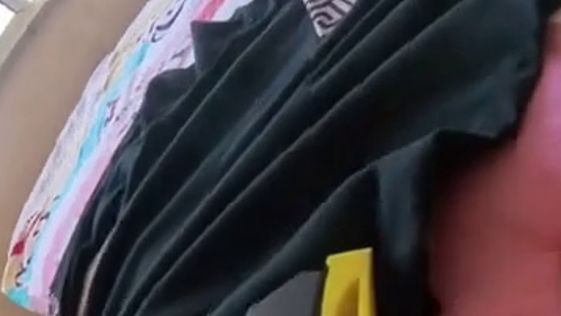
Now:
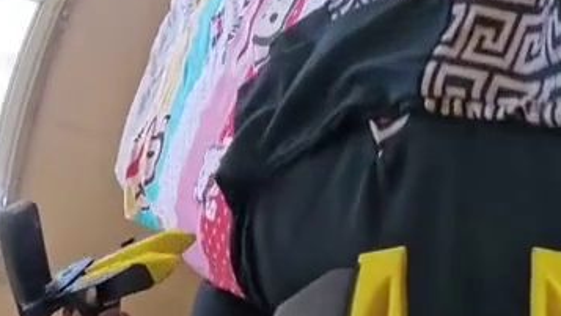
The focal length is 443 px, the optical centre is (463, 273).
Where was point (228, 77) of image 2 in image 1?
[108, 151]
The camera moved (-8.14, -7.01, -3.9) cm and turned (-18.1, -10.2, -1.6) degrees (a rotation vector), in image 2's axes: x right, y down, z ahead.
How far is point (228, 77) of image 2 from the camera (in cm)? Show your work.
Same point in image 1: (108, 151)
Lens distortion: too large to triangulate
Estimated depth ≈ 54.4 cm
